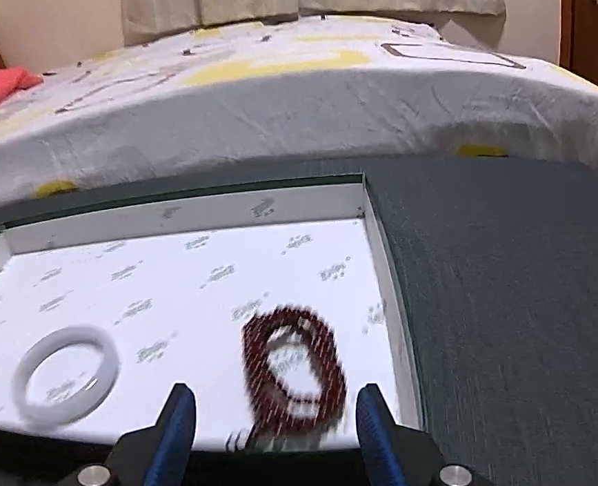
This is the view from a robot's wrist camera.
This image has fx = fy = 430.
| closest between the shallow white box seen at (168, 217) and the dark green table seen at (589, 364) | dark green table |
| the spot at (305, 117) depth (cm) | 48.8 |
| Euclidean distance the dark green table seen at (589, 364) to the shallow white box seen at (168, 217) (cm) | 30.3 |
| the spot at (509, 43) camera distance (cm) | 165.6 |
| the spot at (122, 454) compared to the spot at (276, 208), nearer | spot at (122, 454) |
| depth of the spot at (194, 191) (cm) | 31.1 |
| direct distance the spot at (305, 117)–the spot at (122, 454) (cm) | 45.6 |
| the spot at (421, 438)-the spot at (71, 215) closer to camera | spot at (421, 438) |
